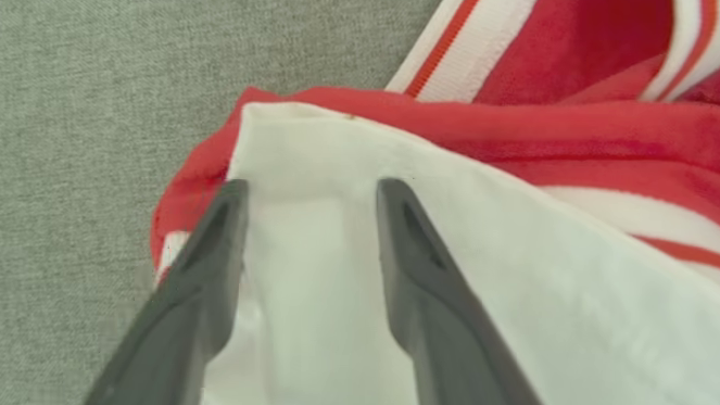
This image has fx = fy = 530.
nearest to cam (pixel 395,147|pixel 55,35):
pixel 395,147
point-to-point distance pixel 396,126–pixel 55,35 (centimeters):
10
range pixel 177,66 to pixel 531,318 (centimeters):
10
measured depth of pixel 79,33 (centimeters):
14
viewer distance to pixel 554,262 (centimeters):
10
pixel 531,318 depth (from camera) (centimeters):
10
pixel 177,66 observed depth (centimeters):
14
